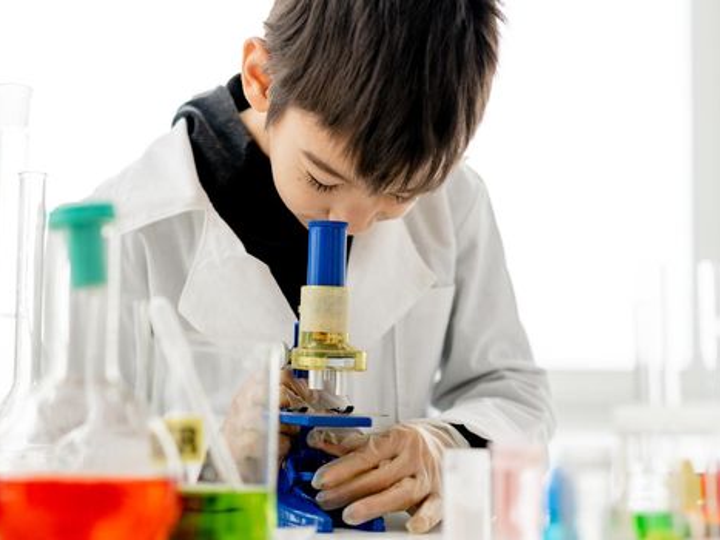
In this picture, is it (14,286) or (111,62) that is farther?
(111,62)

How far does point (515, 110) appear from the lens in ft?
8.32

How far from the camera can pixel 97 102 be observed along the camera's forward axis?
2.31 meters

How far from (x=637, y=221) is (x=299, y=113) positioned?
146cm

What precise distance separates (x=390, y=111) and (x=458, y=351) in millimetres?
513

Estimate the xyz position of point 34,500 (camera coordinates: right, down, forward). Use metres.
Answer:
(-0.18, 0.13, 0.67)

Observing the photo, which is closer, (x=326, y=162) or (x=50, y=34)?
(x=326, y=162)

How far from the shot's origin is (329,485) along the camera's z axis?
116 centimetres

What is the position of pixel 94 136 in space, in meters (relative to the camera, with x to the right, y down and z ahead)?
(-0.51, -0.25, 2.30)

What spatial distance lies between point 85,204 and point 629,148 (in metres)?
2.05

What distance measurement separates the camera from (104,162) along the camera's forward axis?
230 centimetres

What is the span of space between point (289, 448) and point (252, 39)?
19.3 inches

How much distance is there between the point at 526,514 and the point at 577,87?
1851 millimetres

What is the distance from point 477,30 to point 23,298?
535mm

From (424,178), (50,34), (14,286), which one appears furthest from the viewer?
(50,34)

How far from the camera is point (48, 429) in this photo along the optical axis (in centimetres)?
72

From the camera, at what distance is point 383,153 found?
1206 millimetres

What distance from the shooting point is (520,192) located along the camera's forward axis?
2.53 meters

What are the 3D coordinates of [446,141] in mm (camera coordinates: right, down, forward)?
(86, -129, 1225)

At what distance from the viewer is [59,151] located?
2.28 meters

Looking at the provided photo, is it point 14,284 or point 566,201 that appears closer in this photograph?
point 14,284

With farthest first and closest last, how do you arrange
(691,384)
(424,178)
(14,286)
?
(691,384) > (424,178) > (14,286)

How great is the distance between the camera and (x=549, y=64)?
2561 millimetres
